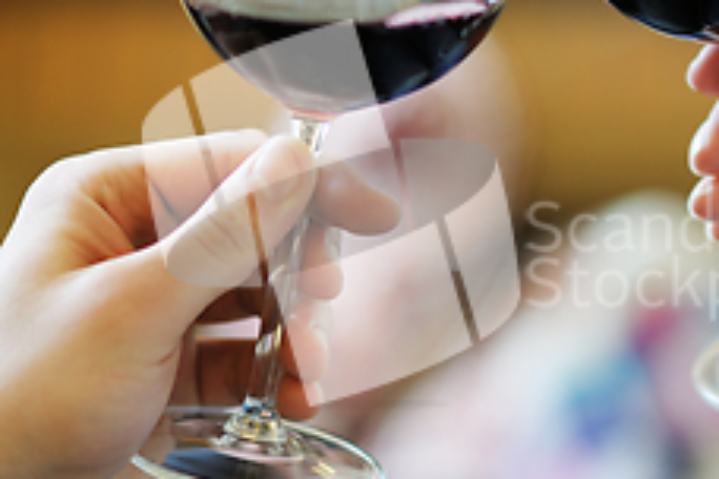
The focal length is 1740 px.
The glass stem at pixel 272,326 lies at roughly 45.4 cm from the camera.
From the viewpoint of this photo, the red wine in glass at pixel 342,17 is 40.3 cm away.
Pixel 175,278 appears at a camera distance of 42.4 cm.
